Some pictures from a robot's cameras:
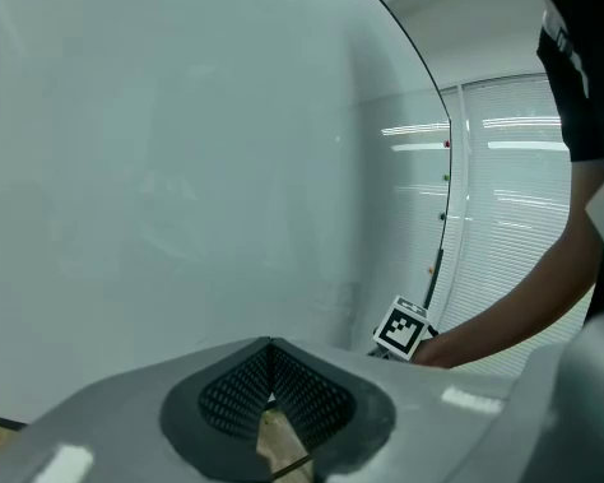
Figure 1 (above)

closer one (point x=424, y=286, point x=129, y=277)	point x=129, y=277
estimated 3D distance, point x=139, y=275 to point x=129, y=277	1.3 centimetres
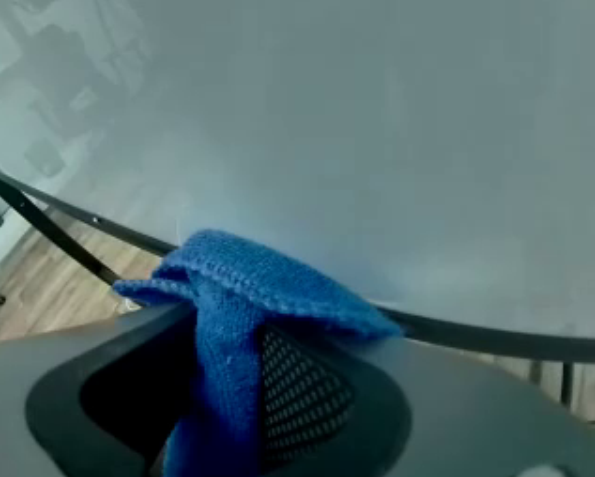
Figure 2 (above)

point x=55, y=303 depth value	104.3 centimetres
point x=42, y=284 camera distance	111.1 centimetres
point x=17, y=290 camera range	111.1 centimetres
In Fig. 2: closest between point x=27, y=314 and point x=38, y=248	point x=27, y=314
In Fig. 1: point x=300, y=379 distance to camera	7.7 centimetres
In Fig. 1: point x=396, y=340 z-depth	25.5 centimetres
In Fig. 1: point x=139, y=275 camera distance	17.7 centimetres
